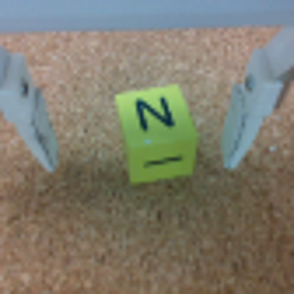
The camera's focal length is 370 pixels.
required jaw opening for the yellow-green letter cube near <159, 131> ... 0.035m
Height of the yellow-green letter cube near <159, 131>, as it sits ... 0.035m
